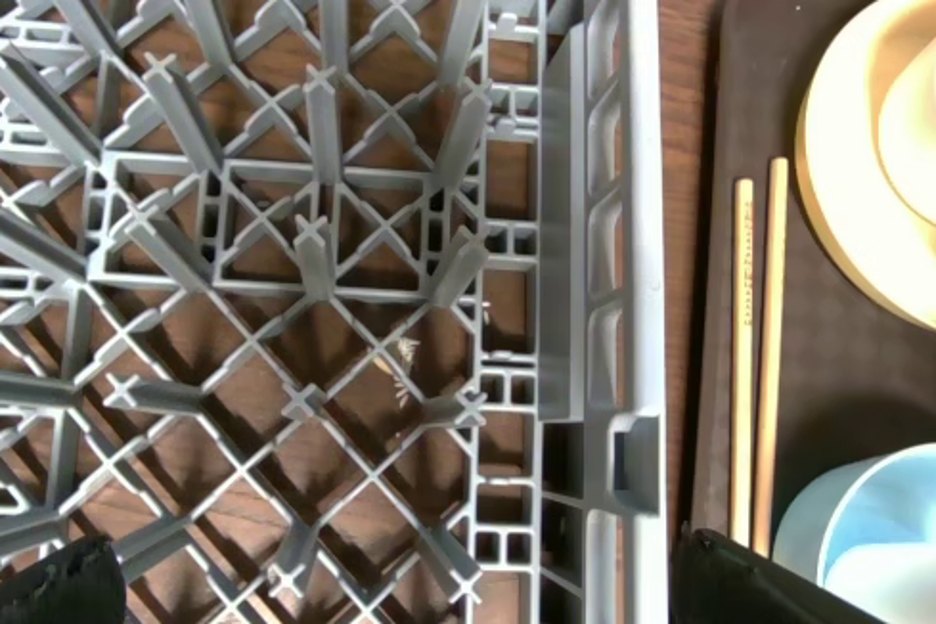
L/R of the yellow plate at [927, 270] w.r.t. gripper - Right.
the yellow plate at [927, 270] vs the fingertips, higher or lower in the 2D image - Higher.
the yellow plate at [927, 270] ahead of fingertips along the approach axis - 22cm.
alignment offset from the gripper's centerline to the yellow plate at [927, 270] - 26cm right, 3cm down.
